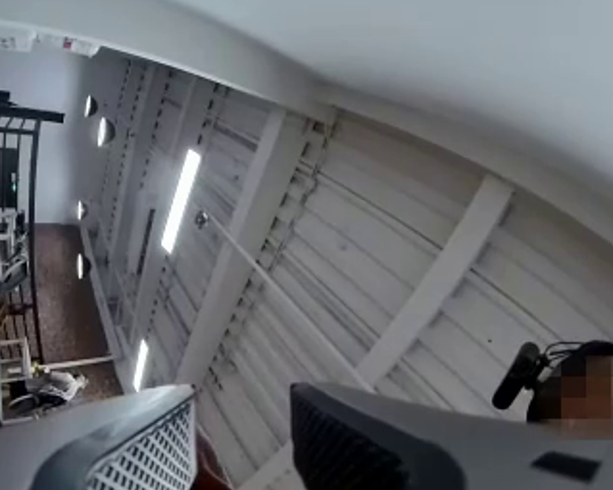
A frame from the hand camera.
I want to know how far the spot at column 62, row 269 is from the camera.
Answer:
458 cm.
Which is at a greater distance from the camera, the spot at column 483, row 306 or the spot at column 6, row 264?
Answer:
The spot at column 6, row 264.
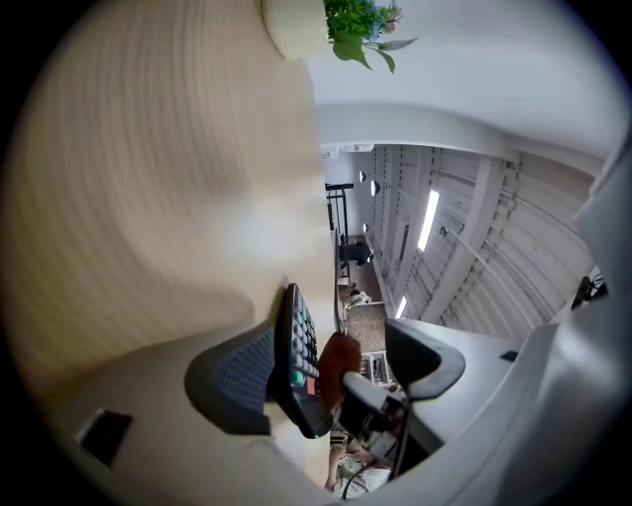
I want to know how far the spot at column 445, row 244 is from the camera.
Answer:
269 cm.
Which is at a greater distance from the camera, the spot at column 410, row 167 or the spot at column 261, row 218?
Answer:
The spot at column 410, row 167.
